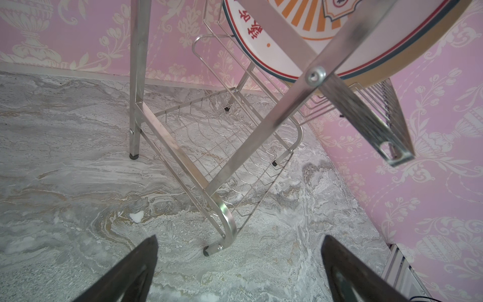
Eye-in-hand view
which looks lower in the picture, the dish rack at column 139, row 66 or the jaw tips the jaw tips
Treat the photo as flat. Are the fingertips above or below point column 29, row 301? above
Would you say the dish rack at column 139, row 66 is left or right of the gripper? left
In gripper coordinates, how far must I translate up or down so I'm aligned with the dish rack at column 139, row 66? 0.08 m up
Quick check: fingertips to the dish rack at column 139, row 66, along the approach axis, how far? 0.16 m
